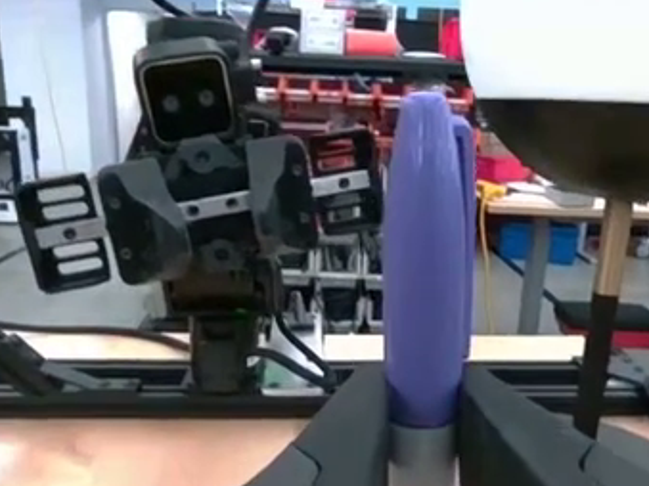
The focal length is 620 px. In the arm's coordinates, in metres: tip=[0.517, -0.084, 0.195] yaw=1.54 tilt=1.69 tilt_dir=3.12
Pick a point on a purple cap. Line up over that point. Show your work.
Purple cap: at (429, 263)
Spot straight below the gripper: (417, 387)
Error right in the image ~ -0.001 m
Error up in the image ~ -0.012 m, after correcting for the viewing angle (in raw pixels, the point is above the landing spot)
Image right, in the arm's axes = (cos(yaw), sin(yaw)) = (cos(1.54), sin(1.54)) = (0.031, 1.000)
Image up, in the arm's axes = (-sin(yaw), cos(yaw)) = (-1.000, 0.031)
Move = error right * image right + error up * image up = -0.001 * (0.031, 1.000) + (-0.012) * (-1.000, 0.031) = (0.012, -0.001) m
Goal = tip + move = (0.517, -0.084) + (0.012, -0.001) = (0.529, -0.085) m
Distance to move = sqrt(0.012**2 + (-0.001)**2) = 0.012 m
Lined up before moving (within 0.02 m)? 0.012 < 0.02, so yes
